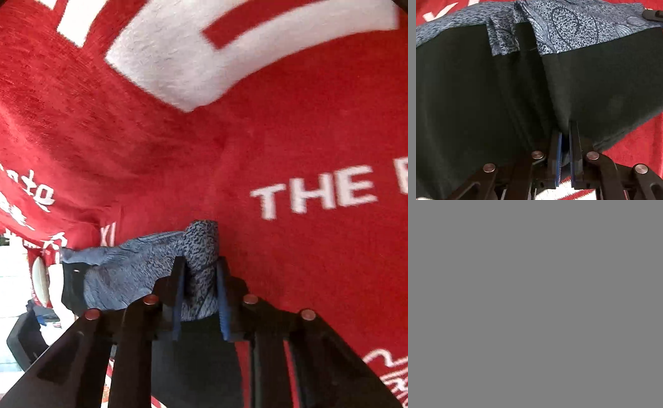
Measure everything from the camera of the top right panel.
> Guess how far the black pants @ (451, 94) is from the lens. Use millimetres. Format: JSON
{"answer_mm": 124}
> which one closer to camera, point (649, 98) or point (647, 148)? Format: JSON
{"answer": "point (649, 98)"}
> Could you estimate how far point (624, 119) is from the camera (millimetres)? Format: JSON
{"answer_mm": 126}
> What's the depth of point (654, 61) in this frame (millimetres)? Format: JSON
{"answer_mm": 137}
